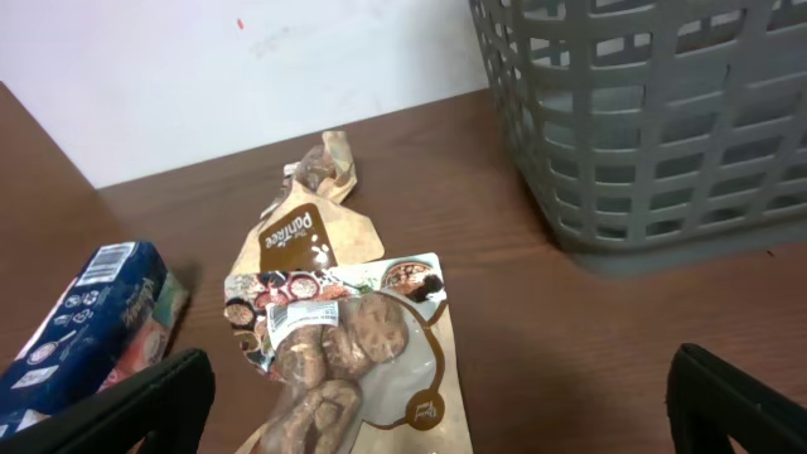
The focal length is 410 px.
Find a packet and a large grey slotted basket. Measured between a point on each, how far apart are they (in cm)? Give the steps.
Packet: pixel (343, 327), depth ~ 25.9 cm
Large grey slotted basket: pixel (648, 87), depth ~ 17.3 cm
Difference in the image plane ~ 18.9 cm
Depth difference = 25.9 - 17.3 = 8.6 cm
Distance = sqrt(difference in the image plane**2 + depth difference**2) = sqrt(18.9**2 + 8.6**2) = 20.8 cm
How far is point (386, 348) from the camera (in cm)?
27.1
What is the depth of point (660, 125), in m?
0.187
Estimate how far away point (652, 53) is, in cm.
16.2
